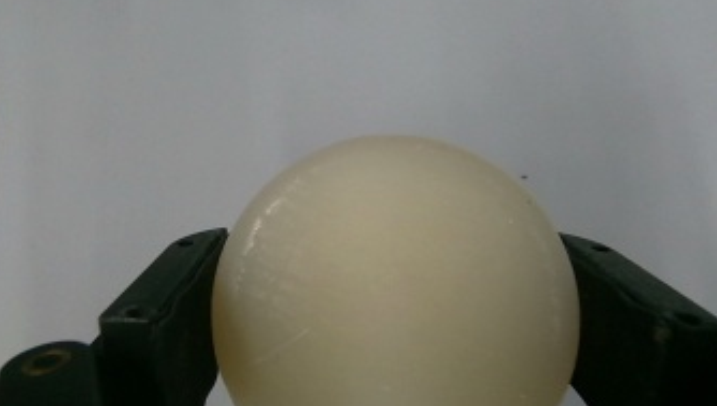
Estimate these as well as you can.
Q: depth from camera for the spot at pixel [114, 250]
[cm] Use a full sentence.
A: The depth of the spot at pixel [114, 250] is 14.4 centimetres.
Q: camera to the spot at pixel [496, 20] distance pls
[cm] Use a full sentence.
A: The photo places the spot at pixel [496, 20] at a depth of 15.9 centimetres.
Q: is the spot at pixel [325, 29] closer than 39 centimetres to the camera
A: Yes.
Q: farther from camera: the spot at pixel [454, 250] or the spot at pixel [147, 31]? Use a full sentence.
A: Depth comparison of the spot at pixel [454, 250] and the spot at pixel [147, 31]: the farther is the spot at pixel [147, 31].
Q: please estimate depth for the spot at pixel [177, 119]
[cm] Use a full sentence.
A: From the lens, the spot at pixel [177, 119] is about 15.3 centimetres away.
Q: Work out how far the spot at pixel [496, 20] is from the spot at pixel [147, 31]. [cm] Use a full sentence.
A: The direct distance between the spot at pixel [496, 20] and the spot at pixel [147, 31] works out to 11.9 centimetres.
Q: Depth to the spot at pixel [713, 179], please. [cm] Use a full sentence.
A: The camera sees the spot at pixel [713, 179] at a depth of 14.7 centimetres.
